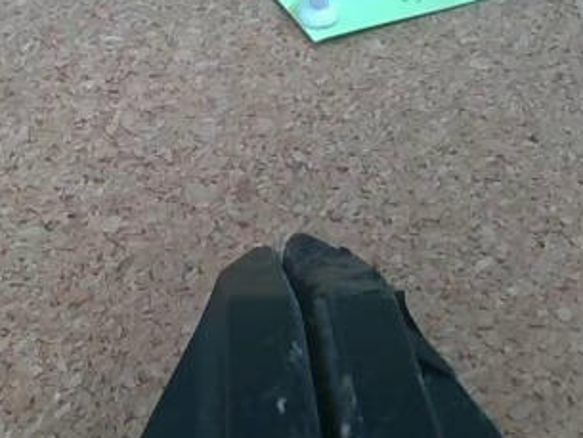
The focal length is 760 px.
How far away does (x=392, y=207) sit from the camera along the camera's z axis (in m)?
0.119

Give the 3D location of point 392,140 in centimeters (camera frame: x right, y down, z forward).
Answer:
(1.7, -1.3, 12.8)

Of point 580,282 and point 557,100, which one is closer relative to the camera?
point 580,282

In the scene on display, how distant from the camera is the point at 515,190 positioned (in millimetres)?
122

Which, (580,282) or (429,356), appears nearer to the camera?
(429,356)

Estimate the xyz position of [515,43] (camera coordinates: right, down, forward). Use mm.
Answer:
(42, -33, 146)

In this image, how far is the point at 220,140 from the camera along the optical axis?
12.6 centimetres

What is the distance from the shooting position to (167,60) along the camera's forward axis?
0.452 ft

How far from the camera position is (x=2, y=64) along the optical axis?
135 mm

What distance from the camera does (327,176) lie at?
0.400ft

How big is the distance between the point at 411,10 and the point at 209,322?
93 mm

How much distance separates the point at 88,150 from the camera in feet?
0.401

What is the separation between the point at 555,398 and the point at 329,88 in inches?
2.51

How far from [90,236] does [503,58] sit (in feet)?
0.271

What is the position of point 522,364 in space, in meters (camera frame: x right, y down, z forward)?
(0.030, 0.019, 0.103)

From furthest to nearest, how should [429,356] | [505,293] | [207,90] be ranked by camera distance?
[207,90] → [505,293] → [429,356]

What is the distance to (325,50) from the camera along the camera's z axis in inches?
5.59

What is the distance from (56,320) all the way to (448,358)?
53mm

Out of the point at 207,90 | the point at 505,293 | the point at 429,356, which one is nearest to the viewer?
the point at 429,356

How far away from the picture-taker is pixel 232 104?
131 millimetres

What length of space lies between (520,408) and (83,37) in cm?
9.9

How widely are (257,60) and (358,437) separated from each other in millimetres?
91

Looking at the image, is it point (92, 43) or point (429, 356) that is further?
point (92, 43)
